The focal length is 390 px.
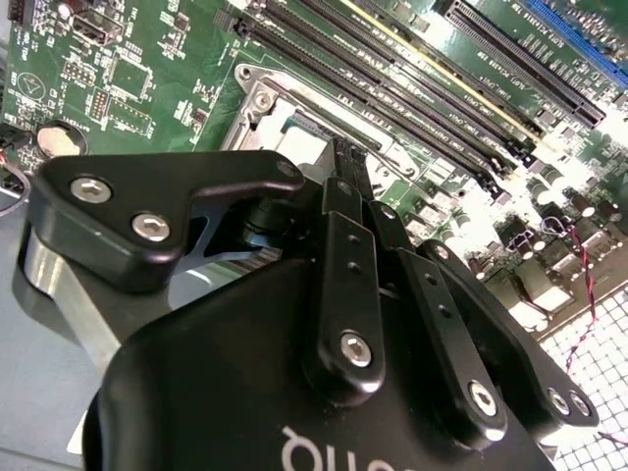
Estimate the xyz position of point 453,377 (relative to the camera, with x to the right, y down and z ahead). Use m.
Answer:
(0.027, 0.027, 0.074)

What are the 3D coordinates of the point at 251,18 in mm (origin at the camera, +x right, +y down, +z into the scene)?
(-25, -89, 159)

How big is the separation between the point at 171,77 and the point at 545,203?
20.6 centimetres

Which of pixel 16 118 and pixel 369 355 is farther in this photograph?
pixel 16 118

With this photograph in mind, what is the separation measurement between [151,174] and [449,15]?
5.46 inches

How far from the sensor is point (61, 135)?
19.2 centimetres

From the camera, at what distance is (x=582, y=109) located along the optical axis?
6.81 inches

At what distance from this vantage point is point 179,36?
0.170 m

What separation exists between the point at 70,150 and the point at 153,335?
179mm

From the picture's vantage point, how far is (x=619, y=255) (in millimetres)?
207

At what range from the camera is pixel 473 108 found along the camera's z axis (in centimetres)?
18.0

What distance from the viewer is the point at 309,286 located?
8.7cm

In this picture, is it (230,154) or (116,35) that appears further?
(116,35)

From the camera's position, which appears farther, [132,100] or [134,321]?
[132,100]

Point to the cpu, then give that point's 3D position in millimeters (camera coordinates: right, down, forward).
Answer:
(299, 132), at (-6, -48, 186)

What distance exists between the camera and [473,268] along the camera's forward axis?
0.235 meters

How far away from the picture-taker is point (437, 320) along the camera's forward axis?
87 mm

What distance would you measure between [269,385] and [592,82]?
199 millimetres
